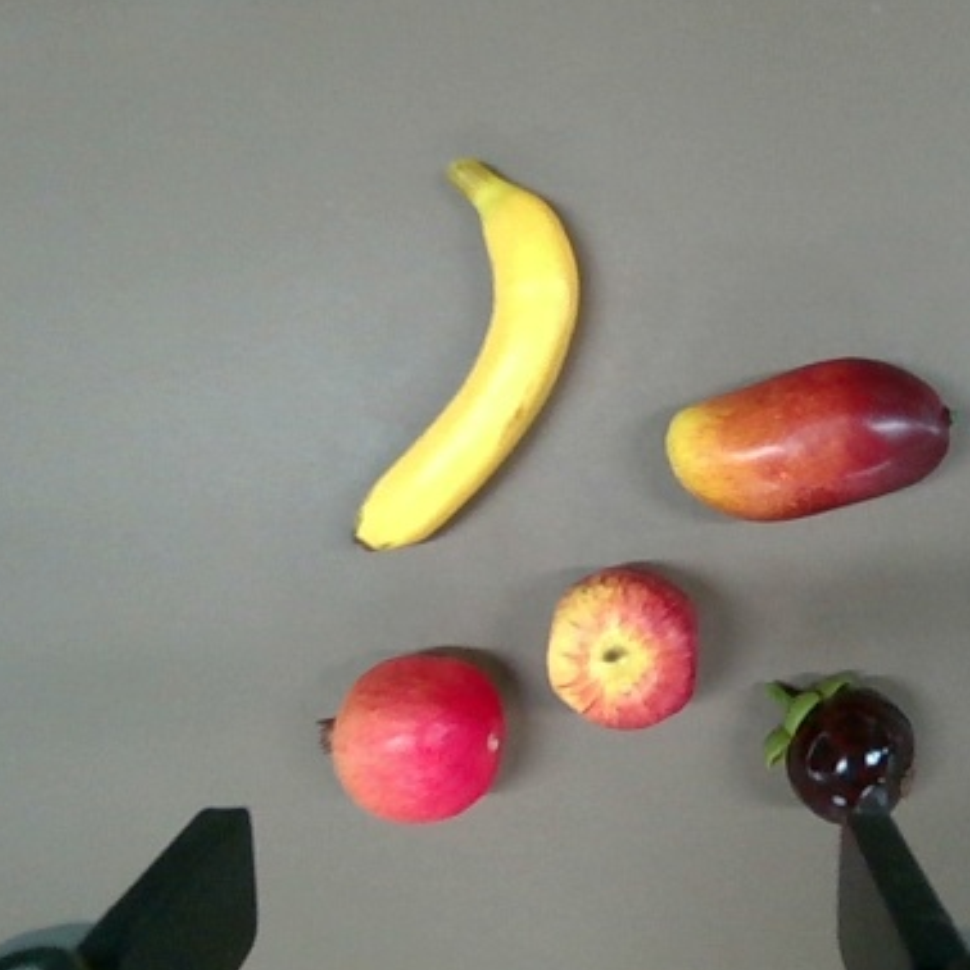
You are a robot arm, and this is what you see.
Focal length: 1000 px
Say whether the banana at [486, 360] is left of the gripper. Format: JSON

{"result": true}

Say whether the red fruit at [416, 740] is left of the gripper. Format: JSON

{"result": true}

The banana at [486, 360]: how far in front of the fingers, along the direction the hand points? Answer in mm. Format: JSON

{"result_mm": 300}

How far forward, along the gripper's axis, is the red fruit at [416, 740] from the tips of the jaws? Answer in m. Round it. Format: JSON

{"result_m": 0.27}

